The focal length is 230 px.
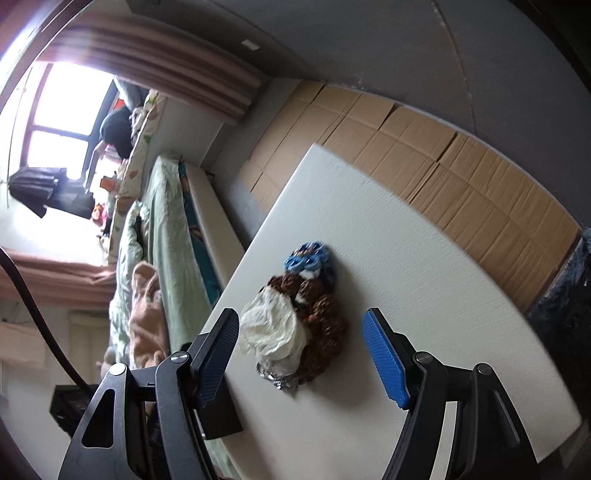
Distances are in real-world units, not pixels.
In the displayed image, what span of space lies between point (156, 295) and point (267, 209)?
61.7cm

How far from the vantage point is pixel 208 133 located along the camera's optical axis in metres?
1.37

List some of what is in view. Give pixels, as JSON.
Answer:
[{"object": "silver chain", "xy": [277, 380]}]

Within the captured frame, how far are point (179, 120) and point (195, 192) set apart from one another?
2.173 ft

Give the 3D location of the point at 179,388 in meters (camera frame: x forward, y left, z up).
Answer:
(0.057, 0.038, -0.043)

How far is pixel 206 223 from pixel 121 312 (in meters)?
0.71

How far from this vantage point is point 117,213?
1345mm

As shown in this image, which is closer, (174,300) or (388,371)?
(388,371)

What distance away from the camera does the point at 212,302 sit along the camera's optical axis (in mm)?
577

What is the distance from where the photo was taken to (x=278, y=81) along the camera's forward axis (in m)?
1.16

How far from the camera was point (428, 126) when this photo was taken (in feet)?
1.75

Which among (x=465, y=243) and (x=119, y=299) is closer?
(x=465, y=243)

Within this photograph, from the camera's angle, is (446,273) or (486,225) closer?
(446,273)

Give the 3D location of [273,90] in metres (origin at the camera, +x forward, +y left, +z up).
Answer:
(1.180, 0.167, 1.055)

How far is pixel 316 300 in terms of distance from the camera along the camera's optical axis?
17.3 centimetres

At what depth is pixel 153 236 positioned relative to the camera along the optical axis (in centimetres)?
79.1

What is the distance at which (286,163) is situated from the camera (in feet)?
3.17

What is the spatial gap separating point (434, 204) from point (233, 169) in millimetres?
1171
